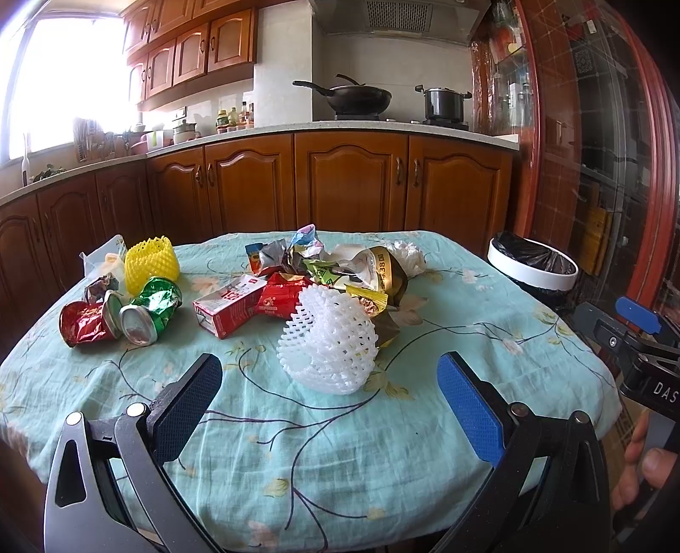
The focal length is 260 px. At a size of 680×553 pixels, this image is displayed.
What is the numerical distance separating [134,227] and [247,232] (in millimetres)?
682

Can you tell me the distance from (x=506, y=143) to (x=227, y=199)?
4.059 ft

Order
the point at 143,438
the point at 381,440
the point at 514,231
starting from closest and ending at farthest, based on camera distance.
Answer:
the point at 143,438, the point at 381,440, the point at 514,231

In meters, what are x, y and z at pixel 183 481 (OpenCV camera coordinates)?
(-0.094, 0.133, 0.114)

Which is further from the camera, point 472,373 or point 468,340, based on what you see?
point 468,340

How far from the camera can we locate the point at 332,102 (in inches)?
40.55

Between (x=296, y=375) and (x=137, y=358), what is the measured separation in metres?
0.180

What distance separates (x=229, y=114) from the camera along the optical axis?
1.402 meters

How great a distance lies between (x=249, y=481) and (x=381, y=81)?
5.605 feet

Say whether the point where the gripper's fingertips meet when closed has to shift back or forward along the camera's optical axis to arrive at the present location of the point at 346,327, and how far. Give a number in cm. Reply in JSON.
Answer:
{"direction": "forward", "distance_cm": 5.1}

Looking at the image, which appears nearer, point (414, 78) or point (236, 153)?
point (236, 153)

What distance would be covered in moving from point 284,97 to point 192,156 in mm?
563

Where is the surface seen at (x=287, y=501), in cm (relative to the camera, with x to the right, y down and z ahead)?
(-2.4, 13.2, 11.3)

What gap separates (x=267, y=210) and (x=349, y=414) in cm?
106.3

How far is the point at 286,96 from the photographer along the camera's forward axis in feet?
3.667

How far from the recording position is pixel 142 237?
1194 millimetres

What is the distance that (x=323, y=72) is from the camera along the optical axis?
3.848 feet

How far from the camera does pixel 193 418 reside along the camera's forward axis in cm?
7.9

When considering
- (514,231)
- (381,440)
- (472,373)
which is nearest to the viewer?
(472,373)

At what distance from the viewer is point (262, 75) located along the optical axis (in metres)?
1.076

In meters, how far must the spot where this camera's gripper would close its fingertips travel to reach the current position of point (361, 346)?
0.053

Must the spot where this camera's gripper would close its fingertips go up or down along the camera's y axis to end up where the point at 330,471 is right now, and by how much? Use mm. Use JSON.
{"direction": "down", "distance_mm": 86}

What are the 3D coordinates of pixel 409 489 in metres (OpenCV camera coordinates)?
(0.050, 0.129, 0.117)

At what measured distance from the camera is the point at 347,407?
18.1cm

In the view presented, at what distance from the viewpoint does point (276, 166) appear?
1.021 m

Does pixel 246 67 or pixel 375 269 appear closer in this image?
pixel 375 269

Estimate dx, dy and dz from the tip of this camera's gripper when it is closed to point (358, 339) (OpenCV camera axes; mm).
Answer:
(22, 7, 48)
